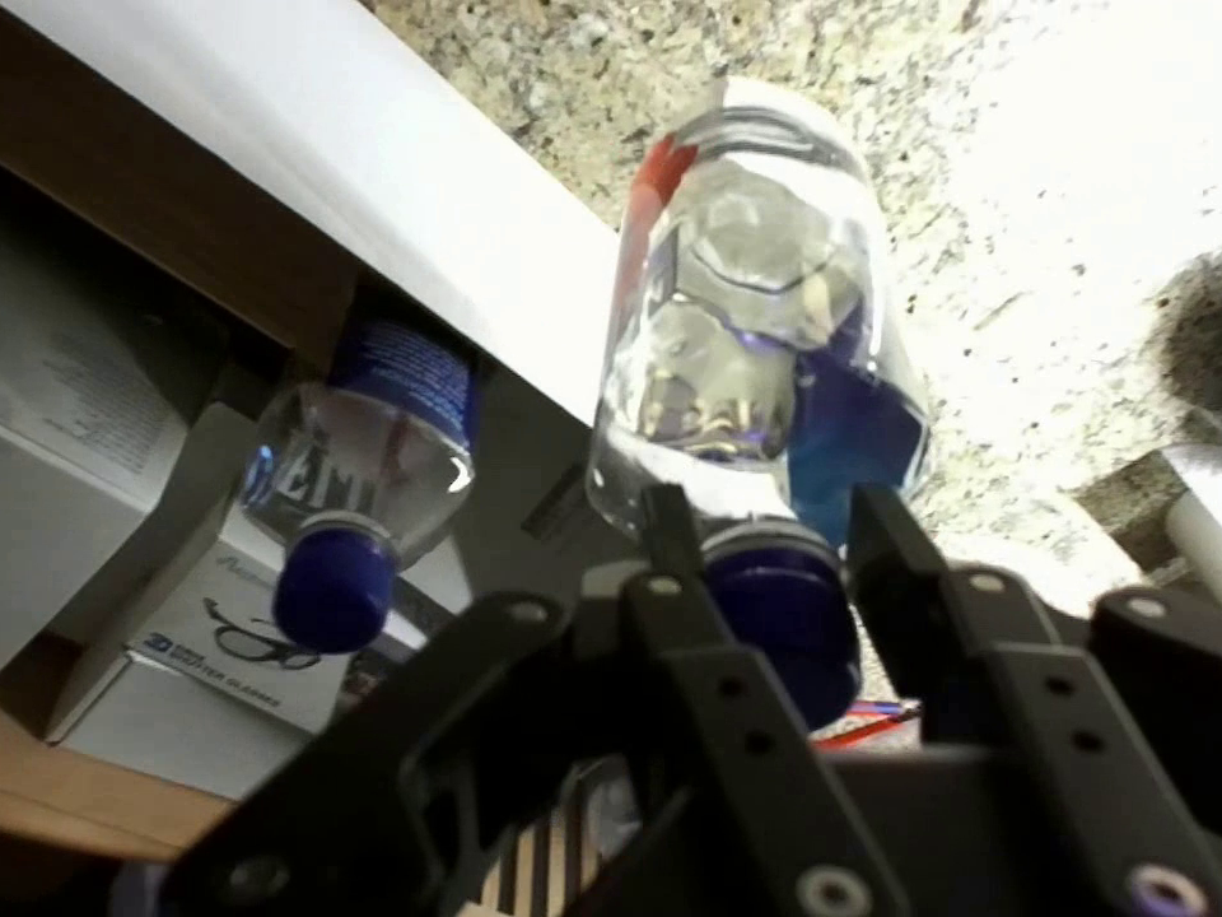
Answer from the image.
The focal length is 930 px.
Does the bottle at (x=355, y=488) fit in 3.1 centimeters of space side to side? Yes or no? No
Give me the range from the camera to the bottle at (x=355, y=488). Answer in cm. 27.0 centimeters
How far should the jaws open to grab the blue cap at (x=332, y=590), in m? 0.030 meters
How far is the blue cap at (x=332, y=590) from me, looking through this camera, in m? 0.245 meters
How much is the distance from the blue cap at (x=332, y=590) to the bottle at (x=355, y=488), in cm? 3.7 centimeters
